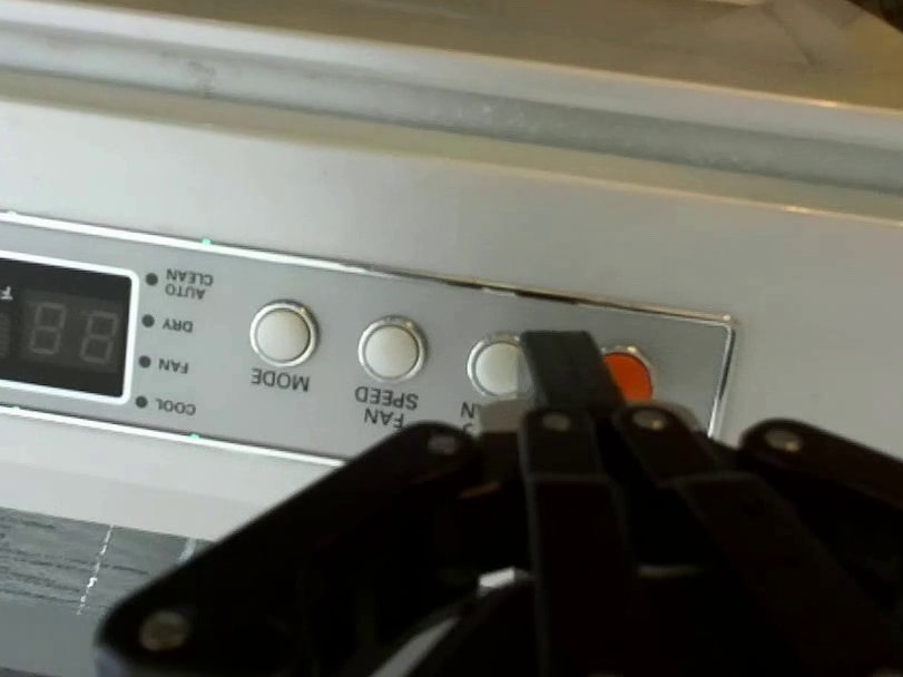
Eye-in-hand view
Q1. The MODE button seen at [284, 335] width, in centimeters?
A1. roughly 1.6 cm

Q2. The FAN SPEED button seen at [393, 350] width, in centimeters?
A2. roughly 1.6 cm

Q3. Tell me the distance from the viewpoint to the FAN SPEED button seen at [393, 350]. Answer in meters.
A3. roughly 0.190 m

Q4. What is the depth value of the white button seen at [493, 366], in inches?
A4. roughly 7.5 in

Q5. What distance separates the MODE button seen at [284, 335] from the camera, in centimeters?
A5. roughly 19.1 cm

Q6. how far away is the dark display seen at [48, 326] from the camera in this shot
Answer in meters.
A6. roughly 0.195 m

